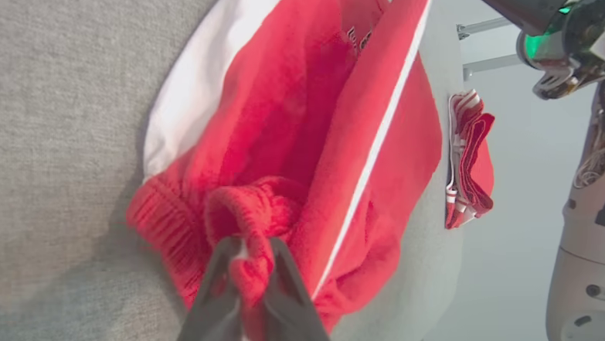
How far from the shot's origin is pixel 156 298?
157mm

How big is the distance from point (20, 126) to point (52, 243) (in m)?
0.040

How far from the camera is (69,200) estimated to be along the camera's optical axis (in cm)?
12.8

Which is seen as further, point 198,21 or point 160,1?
point 198,21

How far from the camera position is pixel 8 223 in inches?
4.34

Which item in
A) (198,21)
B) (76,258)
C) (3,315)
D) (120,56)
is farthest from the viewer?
(198,21)

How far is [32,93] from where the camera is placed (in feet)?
0.401

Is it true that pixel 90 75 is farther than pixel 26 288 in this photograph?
Yes

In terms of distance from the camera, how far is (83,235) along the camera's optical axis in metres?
0.131

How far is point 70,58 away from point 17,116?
31 millimetres

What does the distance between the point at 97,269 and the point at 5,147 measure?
0.053 metres

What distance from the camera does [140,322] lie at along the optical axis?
14.9 centimetres

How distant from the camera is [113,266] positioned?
0.461ft

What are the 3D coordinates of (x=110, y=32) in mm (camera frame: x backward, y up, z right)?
(-153, 55, -77)

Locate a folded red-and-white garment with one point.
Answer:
(470, 158)

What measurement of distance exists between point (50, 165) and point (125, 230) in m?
0.038

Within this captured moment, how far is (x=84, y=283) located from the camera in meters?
0.129

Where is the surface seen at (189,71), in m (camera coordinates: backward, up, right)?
(-0.176, 0.045, -0.051)
